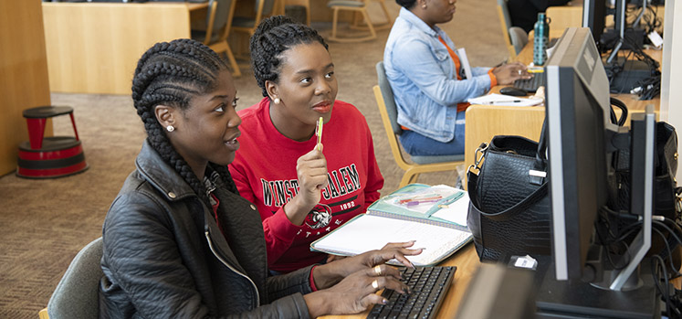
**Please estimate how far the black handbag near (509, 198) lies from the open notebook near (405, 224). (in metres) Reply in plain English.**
Straight-line distance, the black handbag near (509, 198) to the open notebook near (405, 224): 0.44m.

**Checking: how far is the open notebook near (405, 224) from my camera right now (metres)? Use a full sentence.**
The open notebook near (405, 224) is at a depth of 2.63m.

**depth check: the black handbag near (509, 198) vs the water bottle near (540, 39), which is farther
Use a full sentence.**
Of the black handbag near (509, 198) and the water bottle near (540, 39), the one farther from the camera is the water bottle.

